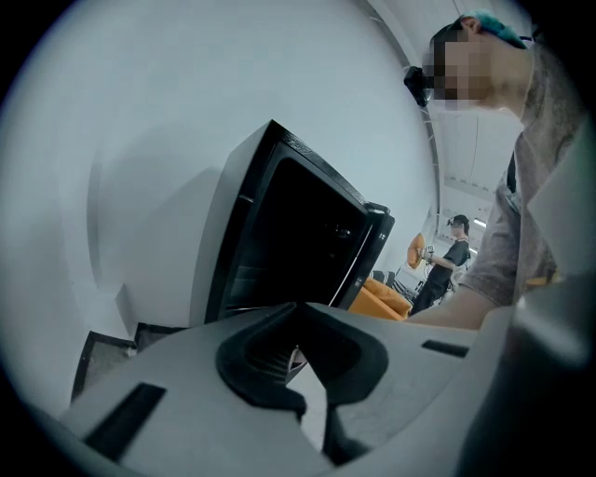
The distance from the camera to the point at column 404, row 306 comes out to 94.7 cm.
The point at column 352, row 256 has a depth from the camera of 40.5 cm.
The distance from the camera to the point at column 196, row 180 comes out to 42.2 cm.
